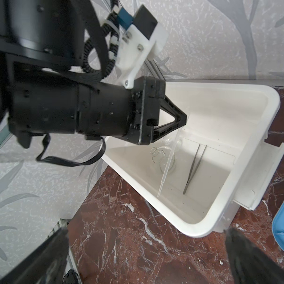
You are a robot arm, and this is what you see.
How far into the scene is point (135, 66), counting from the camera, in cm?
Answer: ~18.9 cm
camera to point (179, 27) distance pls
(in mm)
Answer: ~503 mm
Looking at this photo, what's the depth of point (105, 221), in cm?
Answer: ~52.5 cm
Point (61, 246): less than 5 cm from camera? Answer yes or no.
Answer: No
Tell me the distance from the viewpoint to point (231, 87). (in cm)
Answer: ~27.6 cm
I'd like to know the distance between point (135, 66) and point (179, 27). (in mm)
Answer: ~422 mm
